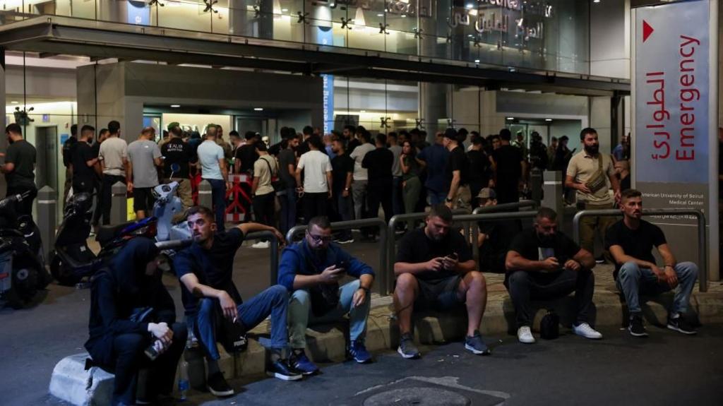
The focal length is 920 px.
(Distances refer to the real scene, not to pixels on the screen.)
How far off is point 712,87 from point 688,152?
820mm

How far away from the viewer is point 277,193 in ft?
50.6

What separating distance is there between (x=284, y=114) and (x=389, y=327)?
14.0m

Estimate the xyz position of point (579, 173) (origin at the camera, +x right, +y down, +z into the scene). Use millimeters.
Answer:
(2921, -398, 12312)

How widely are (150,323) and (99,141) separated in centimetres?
1141

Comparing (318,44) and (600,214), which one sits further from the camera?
(318,44)

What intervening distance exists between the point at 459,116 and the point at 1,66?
14.7 m

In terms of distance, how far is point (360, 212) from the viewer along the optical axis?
16.4 m

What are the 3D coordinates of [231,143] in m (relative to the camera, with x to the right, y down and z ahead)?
(-2.66, -1.22, 18.88)

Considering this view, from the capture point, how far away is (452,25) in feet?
78.8

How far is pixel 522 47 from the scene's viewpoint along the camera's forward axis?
27000 mm

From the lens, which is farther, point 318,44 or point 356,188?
point 318,44

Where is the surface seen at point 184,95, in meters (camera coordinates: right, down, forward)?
(-3.70, -2.24, 19.19)

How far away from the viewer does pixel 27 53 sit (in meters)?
18.0

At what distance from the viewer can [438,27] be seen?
23469 millimetres

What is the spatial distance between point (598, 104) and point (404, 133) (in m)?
17.4

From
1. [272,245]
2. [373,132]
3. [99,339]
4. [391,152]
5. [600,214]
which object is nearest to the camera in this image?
[99,339]

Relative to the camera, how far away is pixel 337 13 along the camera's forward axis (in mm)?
20594

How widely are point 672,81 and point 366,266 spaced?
5.25 meters

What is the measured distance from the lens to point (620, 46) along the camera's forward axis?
33344 mm

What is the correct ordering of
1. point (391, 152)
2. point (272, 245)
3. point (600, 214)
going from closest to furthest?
point (272, 245) → point (600, 214) → point (391, 152)

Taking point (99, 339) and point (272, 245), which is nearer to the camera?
point (99, 339)

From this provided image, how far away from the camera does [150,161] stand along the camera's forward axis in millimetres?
14328
